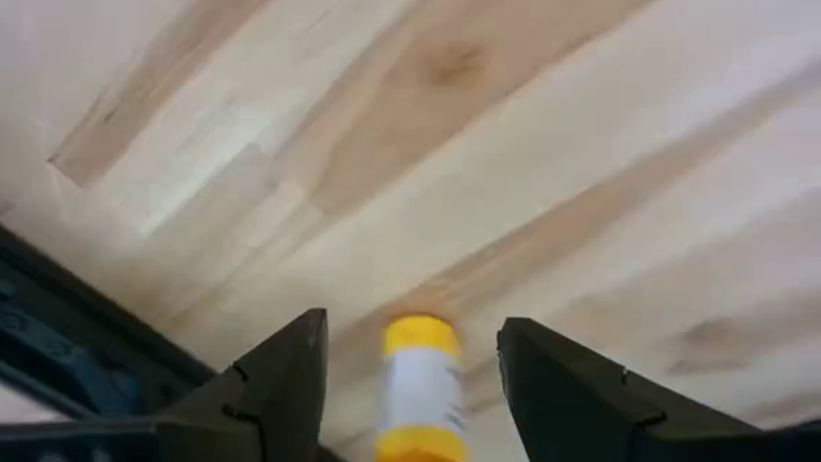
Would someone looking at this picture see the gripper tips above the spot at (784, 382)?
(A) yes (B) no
A
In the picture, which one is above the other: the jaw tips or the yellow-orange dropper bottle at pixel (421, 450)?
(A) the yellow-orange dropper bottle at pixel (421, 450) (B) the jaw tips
B
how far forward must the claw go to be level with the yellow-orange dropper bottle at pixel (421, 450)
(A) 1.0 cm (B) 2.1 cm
B
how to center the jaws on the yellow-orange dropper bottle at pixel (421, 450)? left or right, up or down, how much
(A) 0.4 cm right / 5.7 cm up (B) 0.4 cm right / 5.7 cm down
B
